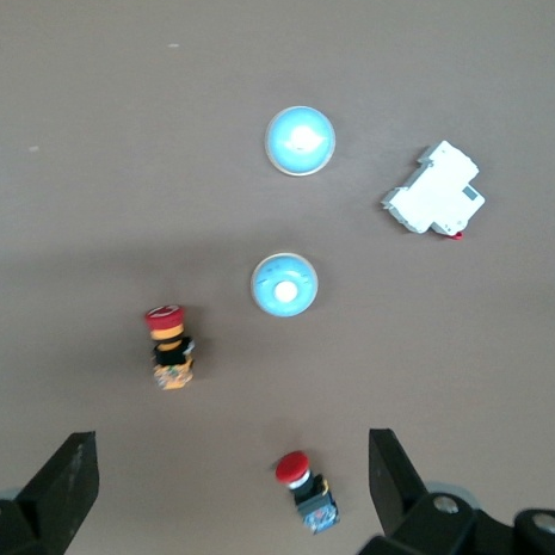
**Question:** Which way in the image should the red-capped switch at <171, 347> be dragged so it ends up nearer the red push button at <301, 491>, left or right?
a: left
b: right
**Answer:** b

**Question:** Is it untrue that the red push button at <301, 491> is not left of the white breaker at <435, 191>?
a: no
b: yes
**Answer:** b

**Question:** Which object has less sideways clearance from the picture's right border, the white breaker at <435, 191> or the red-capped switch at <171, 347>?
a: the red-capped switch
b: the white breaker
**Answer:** b

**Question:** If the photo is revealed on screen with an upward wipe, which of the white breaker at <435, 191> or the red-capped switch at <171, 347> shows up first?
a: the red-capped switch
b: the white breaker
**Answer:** a

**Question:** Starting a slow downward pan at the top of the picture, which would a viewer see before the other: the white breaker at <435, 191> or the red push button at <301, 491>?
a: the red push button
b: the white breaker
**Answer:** b

